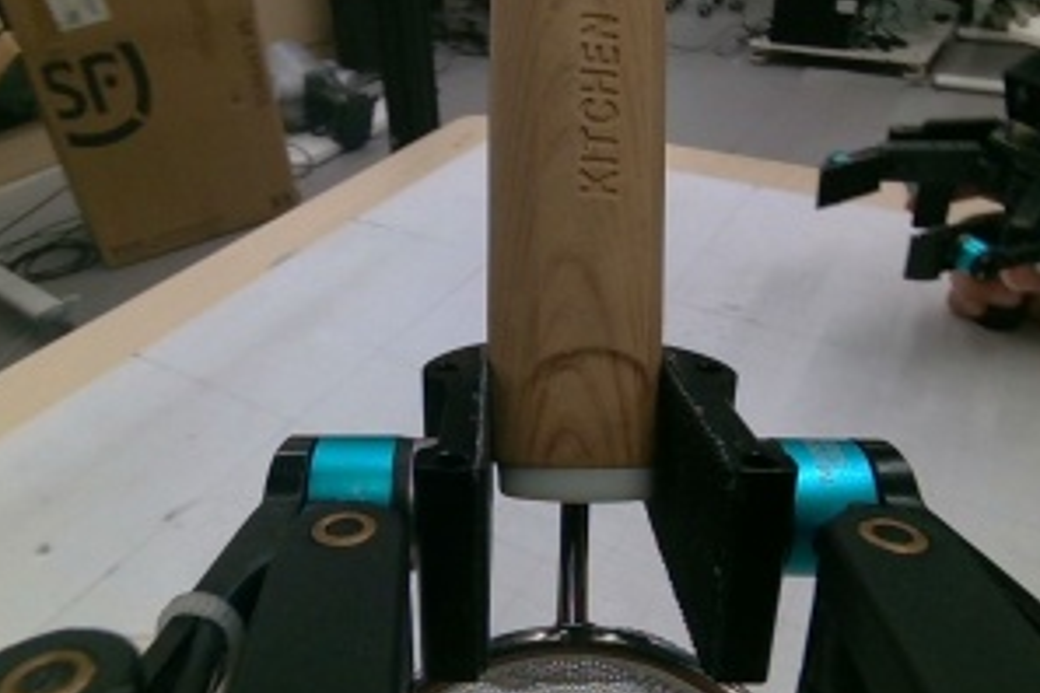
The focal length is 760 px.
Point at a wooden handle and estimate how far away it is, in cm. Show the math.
Position in the image: (576, 1)
Edge pixels: (493, 226), (661, 228)
Size in pixels = sqrt((661 - 493)**2 + (228 - 226)**2) = 168 px
Actual size ~ 1.9 cm
Distance = focal length * actual size / size in pixels = 760 * 1.9 / 168 = 8.6 cm
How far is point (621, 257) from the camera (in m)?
0.083
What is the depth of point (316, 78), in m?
2.457
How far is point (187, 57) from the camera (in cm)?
176.0
